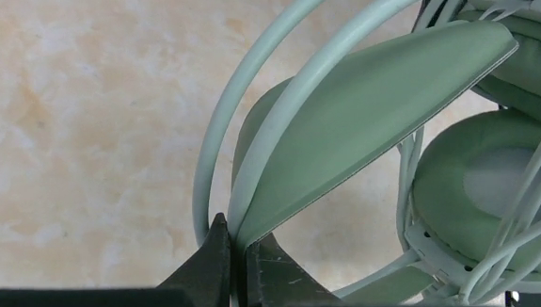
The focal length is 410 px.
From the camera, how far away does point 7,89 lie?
13.88 inches

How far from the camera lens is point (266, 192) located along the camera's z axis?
0.378 feet

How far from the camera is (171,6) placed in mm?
400

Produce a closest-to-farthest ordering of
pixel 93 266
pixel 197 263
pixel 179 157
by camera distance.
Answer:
pixel 197 263, pixel 93 266, pixel 179 157

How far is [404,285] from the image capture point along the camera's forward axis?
205 millimetres

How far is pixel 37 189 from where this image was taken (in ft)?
1.102

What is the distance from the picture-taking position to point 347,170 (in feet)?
0.382

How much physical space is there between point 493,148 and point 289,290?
0.483 ft

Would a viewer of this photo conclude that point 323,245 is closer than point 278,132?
No

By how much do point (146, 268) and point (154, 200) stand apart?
5.9 centimetres

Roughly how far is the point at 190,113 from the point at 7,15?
19.7cm

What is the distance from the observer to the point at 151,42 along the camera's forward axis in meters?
0.386

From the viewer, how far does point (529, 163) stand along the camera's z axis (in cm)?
17.1

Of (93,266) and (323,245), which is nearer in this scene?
(93,266)

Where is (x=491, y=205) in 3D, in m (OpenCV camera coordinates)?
(0.097, 0.023, 0.183)

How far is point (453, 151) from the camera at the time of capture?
0.195 meters

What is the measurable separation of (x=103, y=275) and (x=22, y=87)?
18.6cm

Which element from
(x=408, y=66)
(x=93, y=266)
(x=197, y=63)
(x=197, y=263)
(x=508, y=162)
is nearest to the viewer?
(x=197, y=263)

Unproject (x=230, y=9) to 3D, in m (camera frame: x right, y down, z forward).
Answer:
(-0.040, -0.143, 0.409)

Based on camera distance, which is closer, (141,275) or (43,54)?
(141,275)

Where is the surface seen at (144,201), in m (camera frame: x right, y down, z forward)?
(-0.111, 0.043, 0.348)

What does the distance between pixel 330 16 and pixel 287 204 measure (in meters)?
0.352

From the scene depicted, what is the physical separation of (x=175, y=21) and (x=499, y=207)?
326 millimetres
